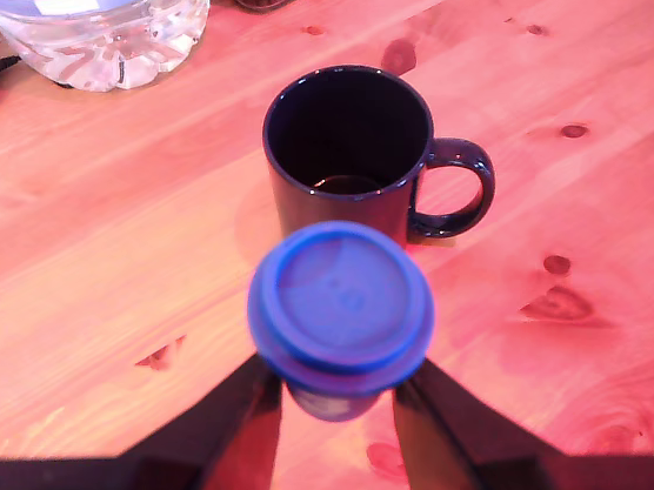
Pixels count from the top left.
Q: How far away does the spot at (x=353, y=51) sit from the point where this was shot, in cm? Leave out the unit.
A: 39.6
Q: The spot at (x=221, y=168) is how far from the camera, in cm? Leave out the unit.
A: 35.2
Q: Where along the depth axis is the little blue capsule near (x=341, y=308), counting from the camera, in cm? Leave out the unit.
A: 9.1
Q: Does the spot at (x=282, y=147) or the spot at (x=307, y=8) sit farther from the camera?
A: spot at (x=307, y=8)
